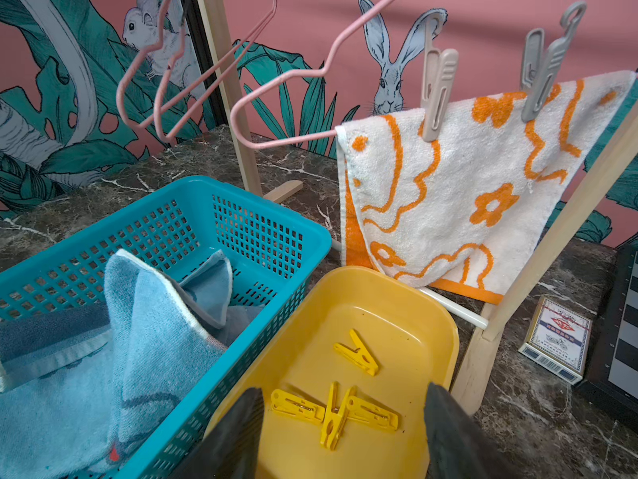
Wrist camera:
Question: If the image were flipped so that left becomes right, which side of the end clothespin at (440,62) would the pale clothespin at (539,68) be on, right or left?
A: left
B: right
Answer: A

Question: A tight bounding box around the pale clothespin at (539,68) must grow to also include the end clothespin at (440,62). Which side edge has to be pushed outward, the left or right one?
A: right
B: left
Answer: B

